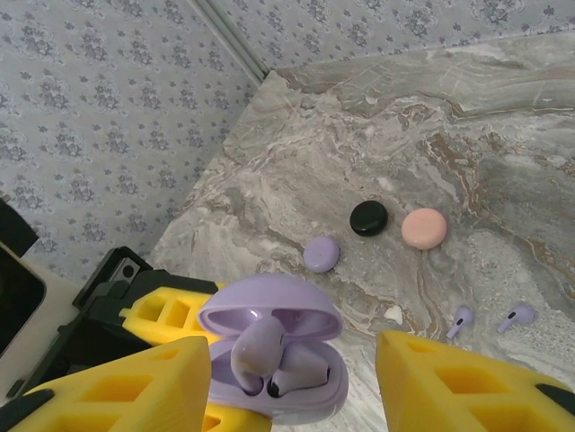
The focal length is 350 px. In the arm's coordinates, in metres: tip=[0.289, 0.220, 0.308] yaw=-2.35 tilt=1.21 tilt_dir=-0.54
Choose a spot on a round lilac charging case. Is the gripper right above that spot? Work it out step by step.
Round lilac charging case: pixel (286, 297)
Spot straight below the gripper: (320, 363)
Gap right in the picture ~ -0.003 m
Gap up in the picture ~ 0.016 m
Picture right, in the arm's axes = (cos(yaw), sin(yaw)) = (cos(-2.35), sin(-2.35)) = (-0.703, -0.711)
Picture up, in the arm's axes = (-sin(yaw), cos(yaw)) = (0.711, -0.703)
Move = gap right * picture right + gap up * picture up = -0.003 * (-0.703, -0.711) + 0.016 * (0.711, -0.703) = (0.013, -0.009) m
Target = tip + move = (0.289, 0.220) + (0.013, -0.009) = (0.302, 0.211) m
Distance to move = sqrt(0.013**2 + (-0.009)**2) = 0.016 m
Lined up (within 0.02 m)? 0.016 < 0.02, so yes
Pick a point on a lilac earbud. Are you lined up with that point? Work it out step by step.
Lilac earbud: pixel (464, 315)
Spot straight below the gripper: (320, 363)
Gap right in the picture ~ 0.020 m
Gap up in the picture ~ 0.104 m
Picture right, in the arm's axes = (cos(yaw), sin(yaw)) = (cos(-2.35), sin(-2.35)) = (-0.703, -0.711)
Picture up, in the arm's axes = (-sin(yaw), cos(yaw)) = (0.711, -0.703)
Move = gap right * picture right + gap up * picture up = 0.020 * (-0.703, -0.711) + 0.104 * (0.711, -0.703) = (0.060, -0.087) m
Target = tip + move = (0.289, 0.220) + (0.060, -0.087) = (0.349, 0.133) m
Distance to move = sqrt(0.060**2 + (-0.087)**2) = 0.106 m
Lined up (within 0.02 m)? 0.106 >= 0.02, so no
